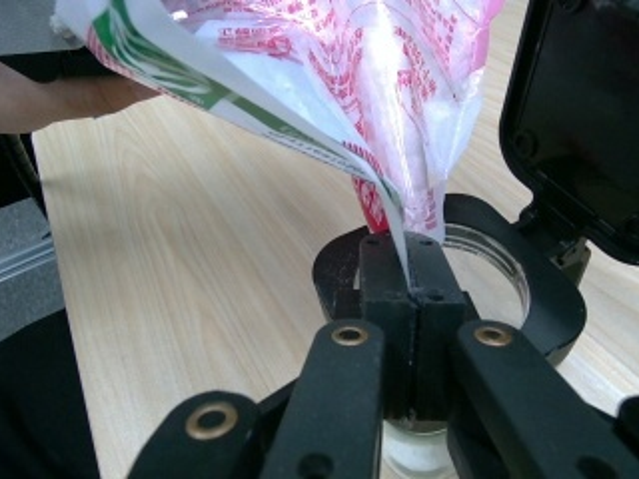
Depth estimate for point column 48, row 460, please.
roughly 308 mm
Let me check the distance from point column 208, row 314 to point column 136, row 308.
roughly 46 mm
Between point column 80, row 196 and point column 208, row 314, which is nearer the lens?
point column 208, row 314
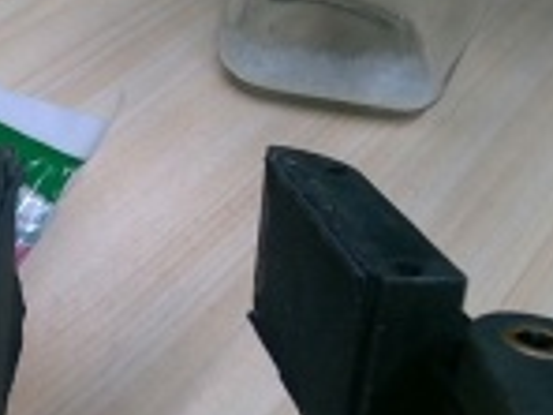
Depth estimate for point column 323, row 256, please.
roughly 91 mm
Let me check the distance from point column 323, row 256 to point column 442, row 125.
roughly 197 mm
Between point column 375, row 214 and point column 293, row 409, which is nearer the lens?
point column 375, row 214
